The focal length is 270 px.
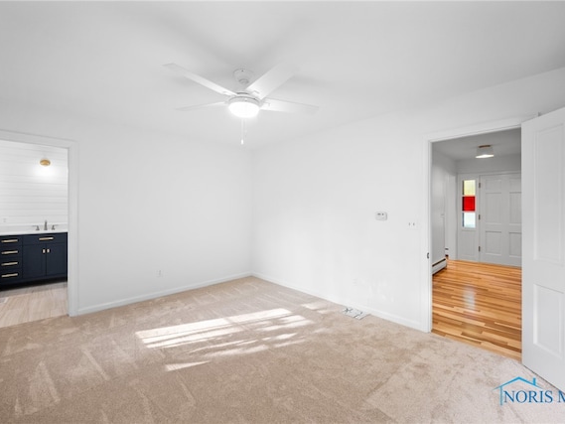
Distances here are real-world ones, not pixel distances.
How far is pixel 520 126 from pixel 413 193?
1107 millimetres

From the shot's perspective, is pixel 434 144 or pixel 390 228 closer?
pixel 390 228

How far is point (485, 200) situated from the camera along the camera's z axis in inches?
259

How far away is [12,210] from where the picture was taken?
4.96 m

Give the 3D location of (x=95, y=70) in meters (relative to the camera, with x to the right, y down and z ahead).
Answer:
(-1.61, -1.22, 2.33)

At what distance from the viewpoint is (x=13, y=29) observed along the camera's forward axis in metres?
1.82

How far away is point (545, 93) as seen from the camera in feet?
7.54

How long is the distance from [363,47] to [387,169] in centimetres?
171

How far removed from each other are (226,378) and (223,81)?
2.61 m

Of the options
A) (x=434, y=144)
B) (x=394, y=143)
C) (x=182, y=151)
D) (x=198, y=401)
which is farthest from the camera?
(x=434, y=144)

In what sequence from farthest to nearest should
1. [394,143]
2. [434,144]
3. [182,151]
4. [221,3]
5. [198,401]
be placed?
[434,144]
[182,151]
[394,143]
[198,401]
[221,3]

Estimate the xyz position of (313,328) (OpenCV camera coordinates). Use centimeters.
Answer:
(36, 135, 311)

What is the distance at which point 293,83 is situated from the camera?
2553 mm

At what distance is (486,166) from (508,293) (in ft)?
11.7

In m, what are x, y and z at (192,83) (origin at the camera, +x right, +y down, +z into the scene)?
(-0.86, -1.22, 2.56)

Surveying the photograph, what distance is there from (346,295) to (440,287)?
2096mm

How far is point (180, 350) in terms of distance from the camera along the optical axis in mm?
2661

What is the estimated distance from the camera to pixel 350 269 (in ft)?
12.4

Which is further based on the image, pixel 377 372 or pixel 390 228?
pixel 390 228

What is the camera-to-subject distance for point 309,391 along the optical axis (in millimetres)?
2034

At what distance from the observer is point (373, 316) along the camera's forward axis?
11.3ft

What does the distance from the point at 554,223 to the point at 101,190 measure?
4.90 metres

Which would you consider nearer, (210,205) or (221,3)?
(221,3)
